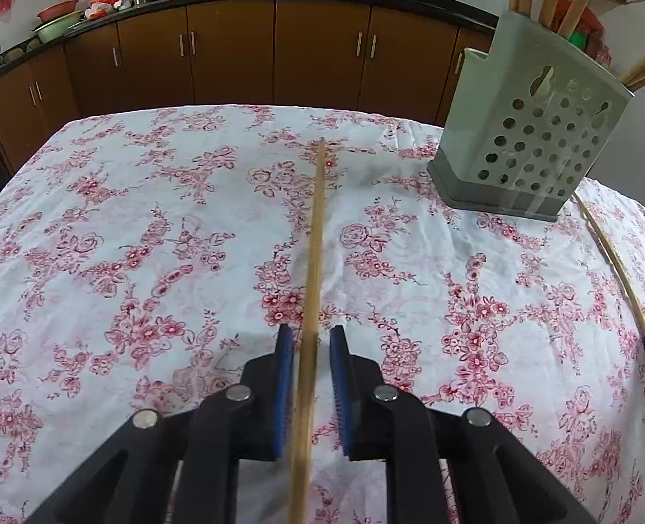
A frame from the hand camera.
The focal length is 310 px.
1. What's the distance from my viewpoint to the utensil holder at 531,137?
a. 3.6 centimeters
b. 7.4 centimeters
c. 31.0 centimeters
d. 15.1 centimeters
d
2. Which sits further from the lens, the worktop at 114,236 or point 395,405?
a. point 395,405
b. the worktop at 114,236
b
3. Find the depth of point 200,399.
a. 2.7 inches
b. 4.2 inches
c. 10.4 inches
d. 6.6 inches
b
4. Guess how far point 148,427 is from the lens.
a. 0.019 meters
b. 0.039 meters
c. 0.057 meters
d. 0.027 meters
c
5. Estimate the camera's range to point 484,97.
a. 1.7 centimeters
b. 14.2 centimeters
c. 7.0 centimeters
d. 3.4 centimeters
b
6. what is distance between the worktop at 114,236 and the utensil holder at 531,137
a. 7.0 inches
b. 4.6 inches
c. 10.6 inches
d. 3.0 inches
c
